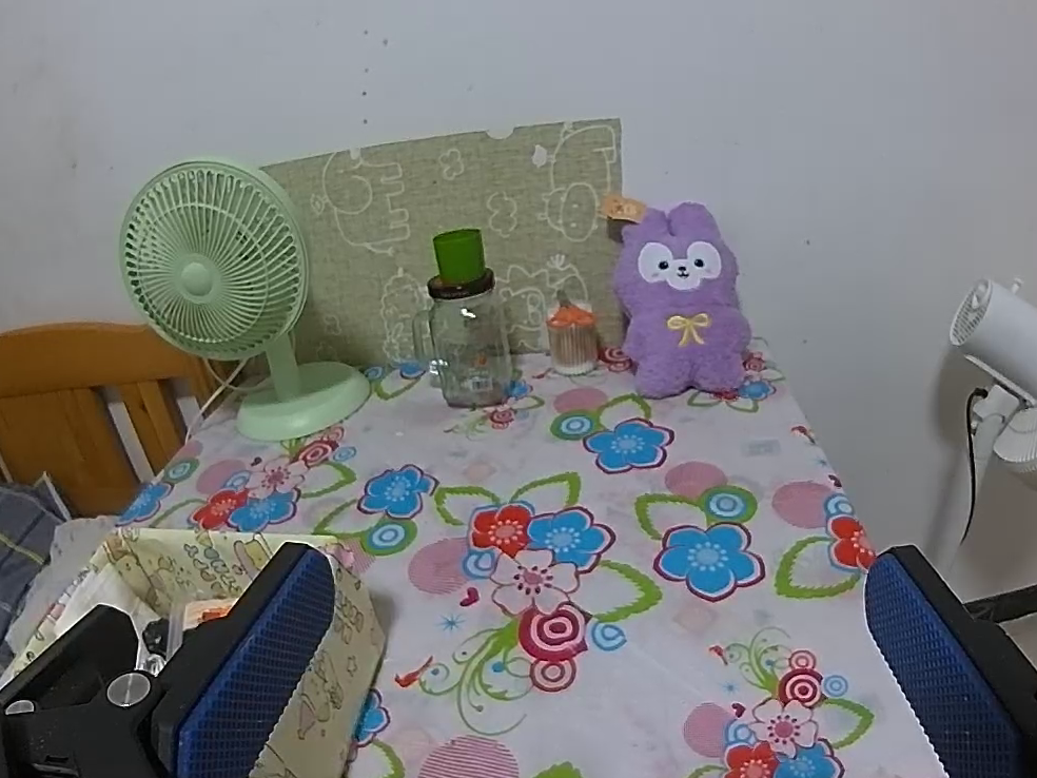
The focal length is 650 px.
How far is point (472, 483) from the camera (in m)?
0.57
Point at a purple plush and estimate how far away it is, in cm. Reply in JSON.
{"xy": [676, 274], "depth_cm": 68.3}
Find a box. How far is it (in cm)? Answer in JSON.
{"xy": [172, 568], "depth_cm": 36.7}
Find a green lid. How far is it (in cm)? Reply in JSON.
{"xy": [458, 250], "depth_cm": 64.1}
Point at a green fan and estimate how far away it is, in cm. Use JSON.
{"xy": [213, 246], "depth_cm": 52.7}
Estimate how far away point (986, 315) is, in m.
0.64
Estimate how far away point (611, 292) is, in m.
0.80
